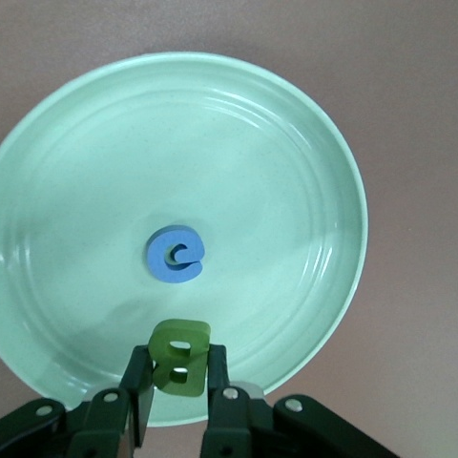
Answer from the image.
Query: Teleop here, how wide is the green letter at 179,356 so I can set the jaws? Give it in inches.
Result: 0.9 inches
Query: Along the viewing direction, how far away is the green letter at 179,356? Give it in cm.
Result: 14.6 centimetres
